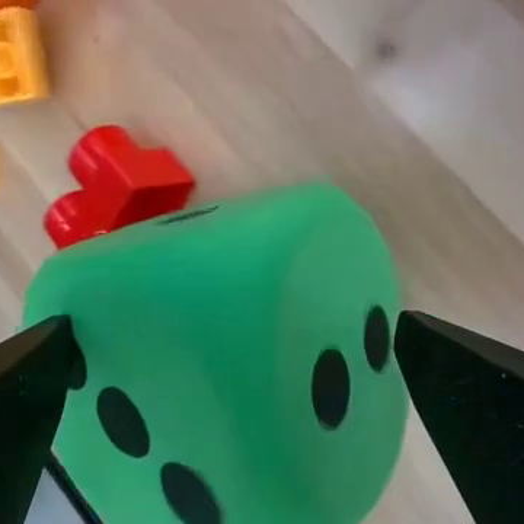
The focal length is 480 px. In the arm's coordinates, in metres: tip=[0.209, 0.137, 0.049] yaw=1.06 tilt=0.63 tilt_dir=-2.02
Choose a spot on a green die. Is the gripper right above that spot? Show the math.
Green die: at (226, 342)
Spot straight below the gripper: (246, 340)
Error right in the image ≈ 0.006 m, after correcting for the viewing angle (in raw pixels, the point is left of the landing spot)
Error up in the image ≈ 0.011 m
Image right, in the arm's axes = (cos(yaw), sin(yaw)) = (cos(1.06), sin(1.06)) = (0.489, 0.872)
Image up, in the arm's axes = (-sin(yaw), cos(yaw)) = (-0.872, 0.489)
Move = error right × image right + error up × image up = 0.006 × (0.489, 0.872) + 0.011 × (-0.872, 0.489) = (-0.007, 0.011) m
Target = tip + move = (0.209, 0.137) + (-0.007, 0.011) = (0.202, 0.148) m
Length of the move = √((-0.007)² + 0.011²) = 0.013 m
Lined up (within 0.02 m)? 0.013 < 0.02, so yes
